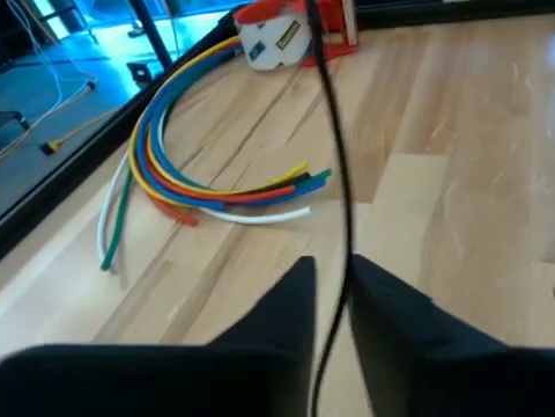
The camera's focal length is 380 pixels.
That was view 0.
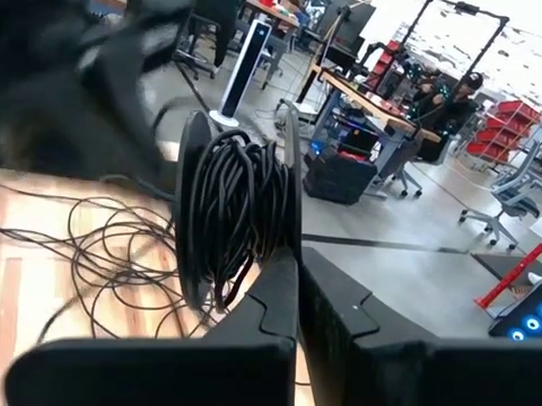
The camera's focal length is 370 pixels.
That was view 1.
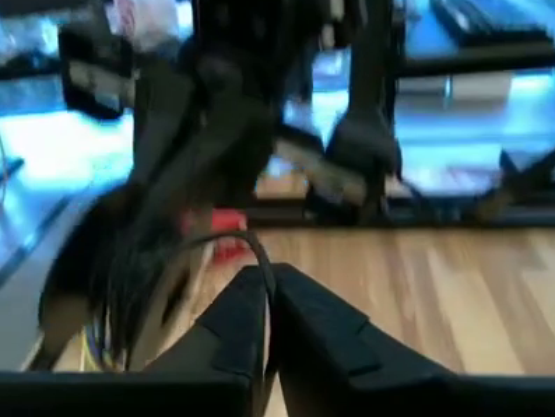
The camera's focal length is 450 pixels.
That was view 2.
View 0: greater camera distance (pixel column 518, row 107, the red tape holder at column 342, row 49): The red tape holder at column 342, row 49
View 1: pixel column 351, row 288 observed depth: 0.08 meters
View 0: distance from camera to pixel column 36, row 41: 3.87 meters
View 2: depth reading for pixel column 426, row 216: 0.66 meters
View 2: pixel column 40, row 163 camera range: 2.92 meters
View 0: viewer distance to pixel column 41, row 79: 3.47 meters
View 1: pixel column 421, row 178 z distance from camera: 4.69 meters
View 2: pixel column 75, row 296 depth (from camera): 0.15 meters
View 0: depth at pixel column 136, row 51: 3.29 meters
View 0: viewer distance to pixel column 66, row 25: 4.04 meters
